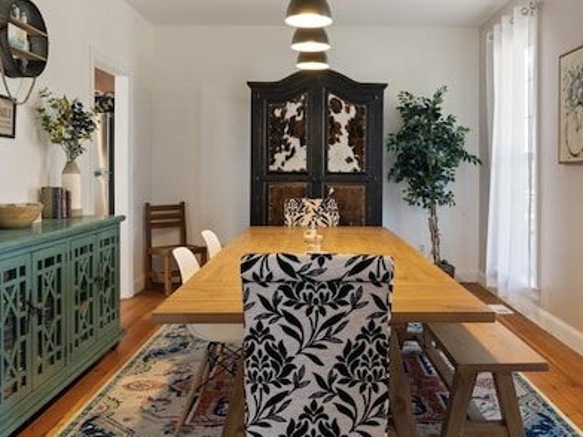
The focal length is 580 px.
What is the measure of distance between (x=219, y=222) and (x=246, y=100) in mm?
1240

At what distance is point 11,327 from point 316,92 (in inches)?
131

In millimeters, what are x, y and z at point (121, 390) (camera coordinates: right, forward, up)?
(-858, 3076, -863)

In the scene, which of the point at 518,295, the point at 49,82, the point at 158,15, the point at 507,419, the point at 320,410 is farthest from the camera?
the point at 158,15

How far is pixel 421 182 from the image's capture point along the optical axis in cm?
519

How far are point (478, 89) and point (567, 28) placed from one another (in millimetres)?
2063

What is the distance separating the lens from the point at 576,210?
353cm

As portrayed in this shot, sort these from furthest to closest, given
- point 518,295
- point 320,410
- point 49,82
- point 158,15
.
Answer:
1. point 158,15
2. point 518,295
3. point 49,82
4. point 320,410

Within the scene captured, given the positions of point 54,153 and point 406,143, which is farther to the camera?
point 406,143

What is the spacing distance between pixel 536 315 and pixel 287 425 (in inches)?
121

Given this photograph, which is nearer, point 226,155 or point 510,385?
point 510,385

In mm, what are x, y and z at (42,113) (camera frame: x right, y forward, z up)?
(-1452, 3441, 619)

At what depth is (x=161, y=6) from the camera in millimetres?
4975

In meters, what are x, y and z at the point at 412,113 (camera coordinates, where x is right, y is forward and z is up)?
(1.12, 5.24, 0.97)

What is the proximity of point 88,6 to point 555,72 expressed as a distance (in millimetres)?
3288

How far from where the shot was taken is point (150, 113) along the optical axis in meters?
5.72

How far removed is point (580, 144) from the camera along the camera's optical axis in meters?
3.37

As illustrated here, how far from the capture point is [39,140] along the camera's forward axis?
345 cm

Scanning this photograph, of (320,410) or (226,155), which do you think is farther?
(226,155)

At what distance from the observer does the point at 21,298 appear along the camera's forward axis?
8.30 ft

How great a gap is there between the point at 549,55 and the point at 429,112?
1430 millimetres

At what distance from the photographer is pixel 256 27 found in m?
5.60

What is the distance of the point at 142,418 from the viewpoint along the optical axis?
8.97ft
